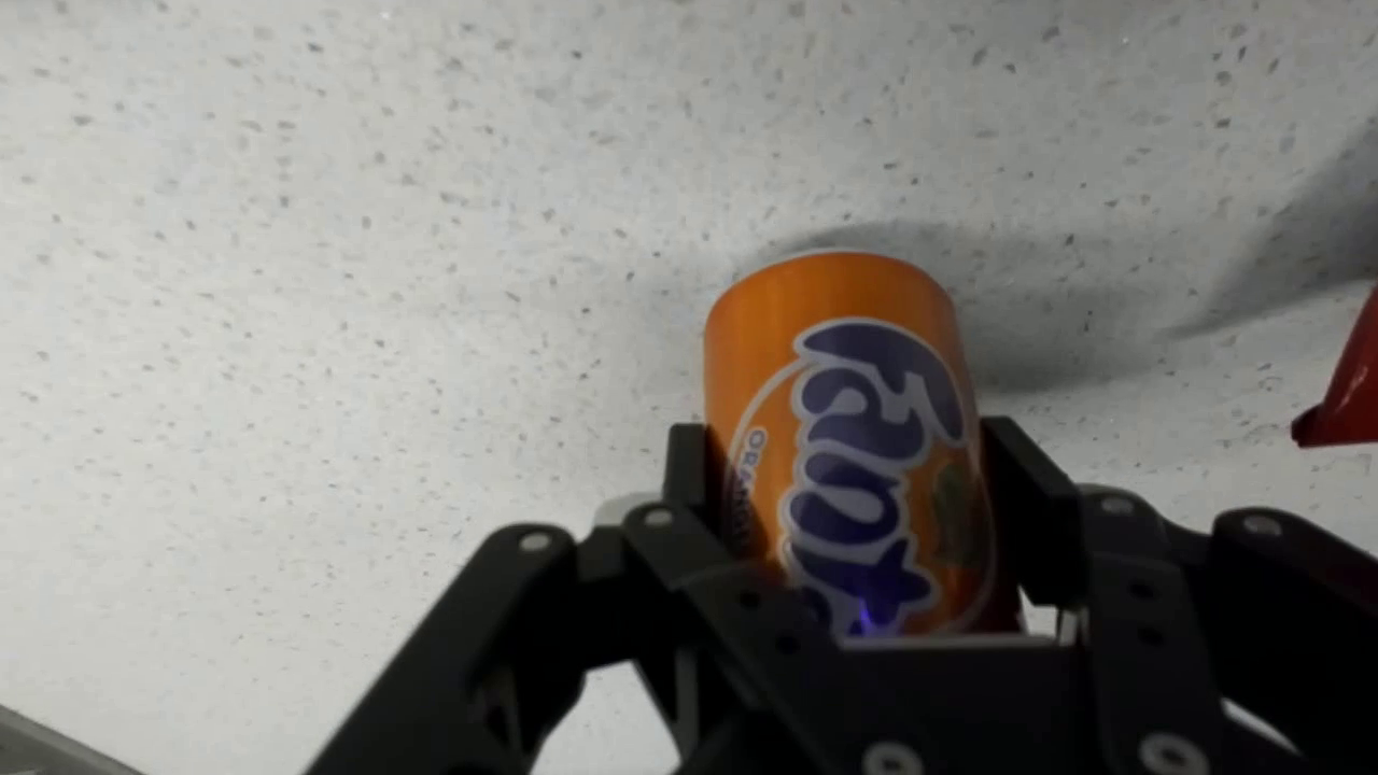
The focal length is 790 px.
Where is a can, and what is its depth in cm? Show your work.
Location: (833, 354)
Edge pixels: (721, 481), (980, 428)
Size in pixels = √((980 - 721)² + (481 - 428)²) = 264 px
Physical size ≈ 4.9 cm
Distance from the camera = focal length · physical size / size in pixels = 790 · 4.9 / 264 = 14.7 cm
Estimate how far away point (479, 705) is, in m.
0.09
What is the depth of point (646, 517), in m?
0.12
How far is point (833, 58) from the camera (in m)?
0.14
